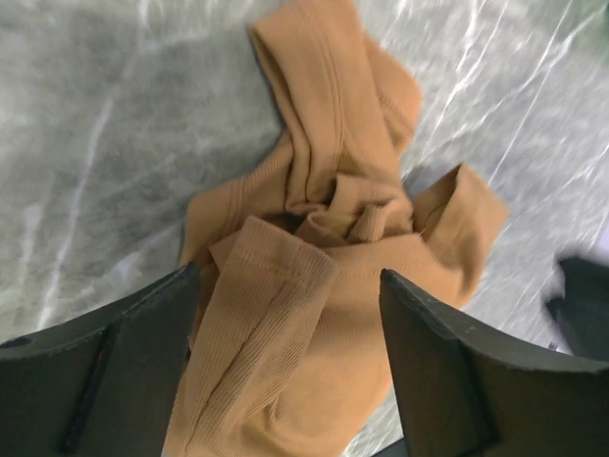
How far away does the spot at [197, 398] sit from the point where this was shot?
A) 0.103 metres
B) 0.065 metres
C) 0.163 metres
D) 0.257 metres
C) 0.163 metres
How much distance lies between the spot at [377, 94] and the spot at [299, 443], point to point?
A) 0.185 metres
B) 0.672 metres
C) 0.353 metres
A) 0.185 metres
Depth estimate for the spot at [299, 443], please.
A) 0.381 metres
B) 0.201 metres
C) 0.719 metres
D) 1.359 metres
B) 0.201 metres
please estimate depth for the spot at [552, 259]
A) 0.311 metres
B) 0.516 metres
B) 0.516 metres
